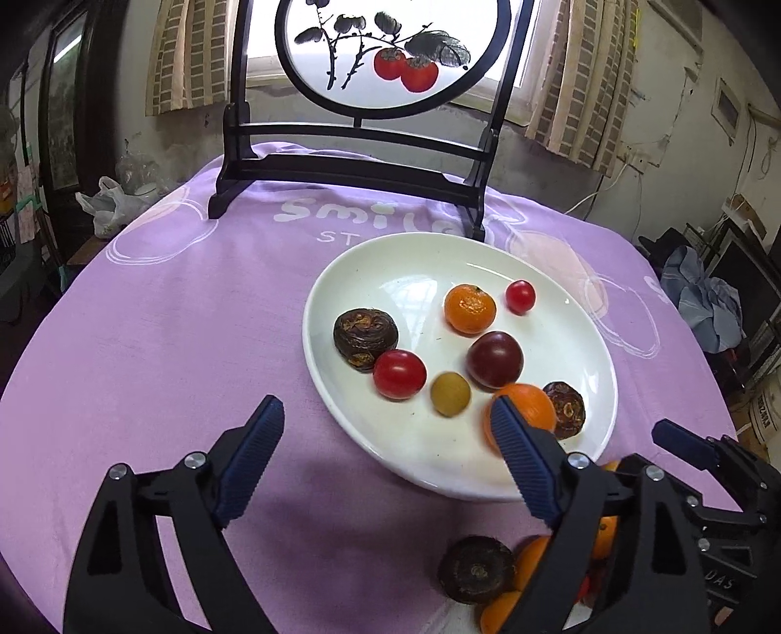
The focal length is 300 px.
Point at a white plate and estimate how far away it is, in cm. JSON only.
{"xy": [402, 273], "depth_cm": 27.7}
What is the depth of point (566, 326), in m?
0.26
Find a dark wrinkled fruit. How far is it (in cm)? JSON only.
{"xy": [364, 333], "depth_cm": 19.3}
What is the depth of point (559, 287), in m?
0.27
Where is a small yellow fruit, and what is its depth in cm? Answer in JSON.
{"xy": [451, 392], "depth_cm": 17.6}
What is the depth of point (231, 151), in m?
0.32
